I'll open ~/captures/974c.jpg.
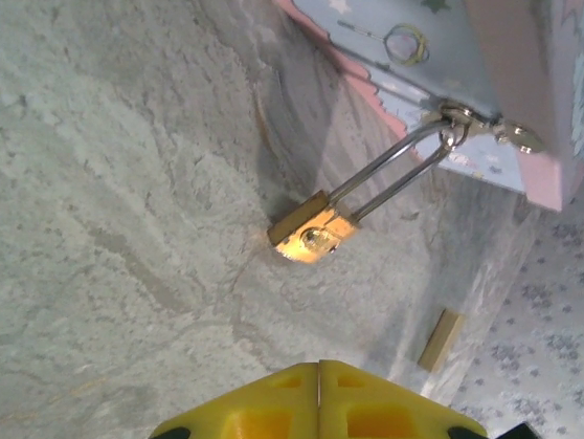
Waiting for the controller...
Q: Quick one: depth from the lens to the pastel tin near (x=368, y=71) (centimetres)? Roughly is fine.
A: 14 centimetres
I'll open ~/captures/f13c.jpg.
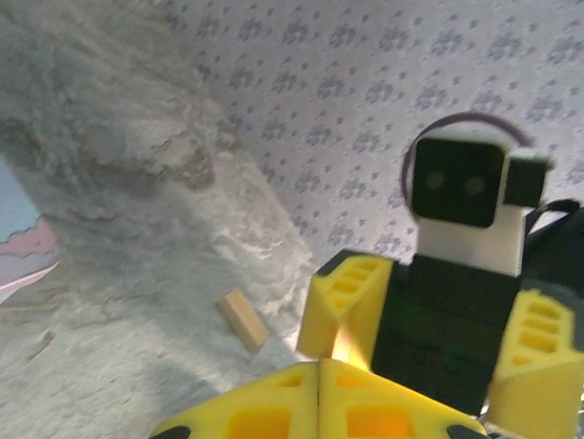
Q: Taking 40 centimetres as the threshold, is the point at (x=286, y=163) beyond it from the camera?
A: Yes
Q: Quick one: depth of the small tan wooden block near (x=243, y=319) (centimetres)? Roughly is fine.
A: 41 centimetres
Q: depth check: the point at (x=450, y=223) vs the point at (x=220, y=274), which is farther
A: The point at (x=220, y=274)
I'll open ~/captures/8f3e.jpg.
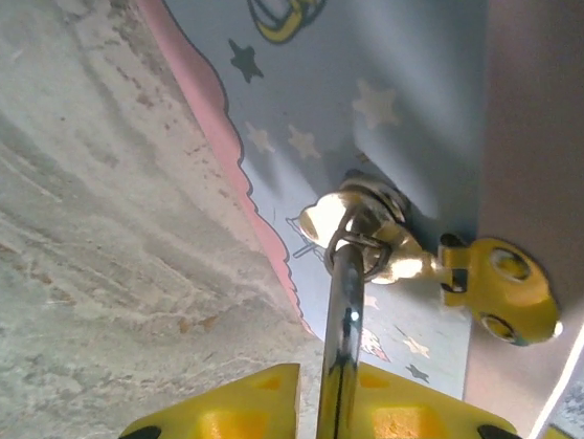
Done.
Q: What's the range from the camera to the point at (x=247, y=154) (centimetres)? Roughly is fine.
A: 9 centimetres
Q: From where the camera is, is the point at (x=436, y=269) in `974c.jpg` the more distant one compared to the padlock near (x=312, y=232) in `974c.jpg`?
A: Yes
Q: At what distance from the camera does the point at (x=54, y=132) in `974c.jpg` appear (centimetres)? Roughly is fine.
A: 9 centimetres
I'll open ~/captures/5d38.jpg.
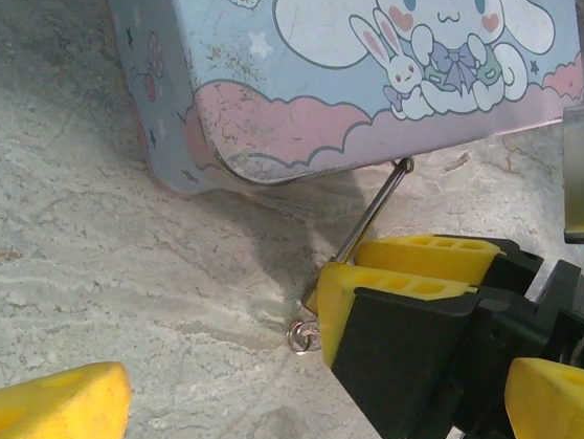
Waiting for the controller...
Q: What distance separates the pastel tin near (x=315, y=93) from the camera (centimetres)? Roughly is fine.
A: 11 centimetres
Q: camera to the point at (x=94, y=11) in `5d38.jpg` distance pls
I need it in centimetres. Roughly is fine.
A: 15 centimetres
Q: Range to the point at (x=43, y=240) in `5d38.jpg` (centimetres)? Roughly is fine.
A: 14 centimetres
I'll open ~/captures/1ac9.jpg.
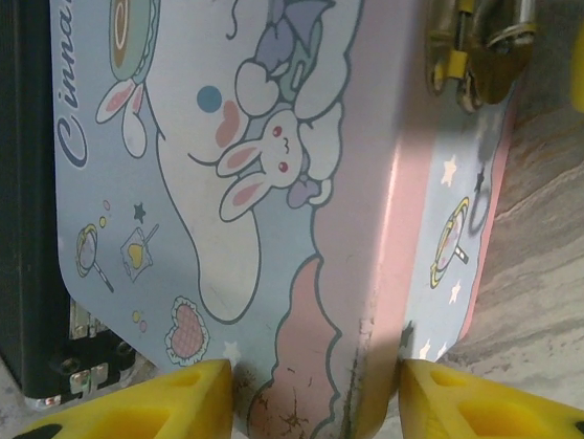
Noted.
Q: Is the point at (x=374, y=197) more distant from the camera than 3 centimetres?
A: Yes
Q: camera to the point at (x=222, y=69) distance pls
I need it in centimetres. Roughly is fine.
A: 9 centimetres
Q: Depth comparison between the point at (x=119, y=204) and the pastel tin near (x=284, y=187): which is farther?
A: The point at (x=119, y=204)
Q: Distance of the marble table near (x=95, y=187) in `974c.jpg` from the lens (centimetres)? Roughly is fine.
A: 10 centimetres
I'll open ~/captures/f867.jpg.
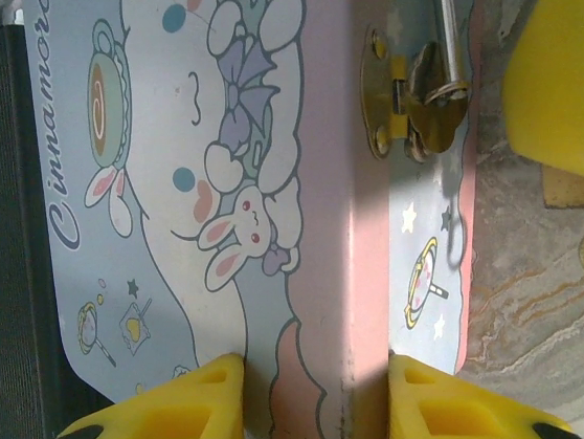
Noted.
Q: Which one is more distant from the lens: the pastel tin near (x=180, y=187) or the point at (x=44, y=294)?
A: The point at (x=44, y=294)
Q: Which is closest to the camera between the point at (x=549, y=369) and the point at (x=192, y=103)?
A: The point at (x=192, y=103)
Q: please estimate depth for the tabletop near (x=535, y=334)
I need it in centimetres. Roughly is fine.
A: 12 centimetres
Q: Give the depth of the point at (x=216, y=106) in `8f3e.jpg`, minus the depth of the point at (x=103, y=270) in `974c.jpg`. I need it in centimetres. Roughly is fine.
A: -3 centimetres
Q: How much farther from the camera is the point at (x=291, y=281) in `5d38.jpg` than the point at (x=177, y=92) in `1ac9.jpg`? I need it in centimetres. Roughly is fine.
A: 9 centimetres
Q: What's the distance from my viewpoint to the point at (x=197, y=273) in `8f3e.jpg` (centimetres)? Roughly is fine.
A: 10 centimetres
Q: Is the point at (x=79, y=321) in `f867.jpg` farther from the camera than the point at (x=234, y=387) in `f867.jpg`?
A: Yes
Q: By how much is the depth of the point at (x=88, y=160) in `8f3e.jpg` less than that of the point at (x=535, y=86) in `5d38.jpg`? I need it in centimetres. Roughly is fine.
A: 8 centimetres
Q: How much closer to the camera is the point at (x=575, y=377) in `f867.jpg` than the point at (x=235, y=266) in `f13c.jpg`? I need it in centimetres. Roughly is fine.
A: 37 centimetres
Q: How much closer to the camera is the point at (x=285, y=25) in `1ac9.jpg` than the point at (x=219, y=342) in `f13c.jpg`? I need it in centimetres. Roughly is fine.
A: 31 centimetres
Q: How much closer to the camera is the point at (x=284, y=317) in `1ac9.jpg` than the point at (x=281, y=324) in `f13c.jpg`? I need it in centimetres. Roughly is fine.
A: 41 centimetres
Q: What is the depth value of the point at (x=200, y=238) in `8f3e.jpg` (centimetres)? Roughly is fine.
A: 10 centimetres
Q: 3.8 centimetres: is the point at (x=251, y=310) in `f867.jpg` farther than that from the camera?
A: Yes
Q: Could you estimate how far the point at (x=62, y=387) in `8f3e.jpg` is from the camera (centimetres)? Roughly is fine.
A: 9 centimetres
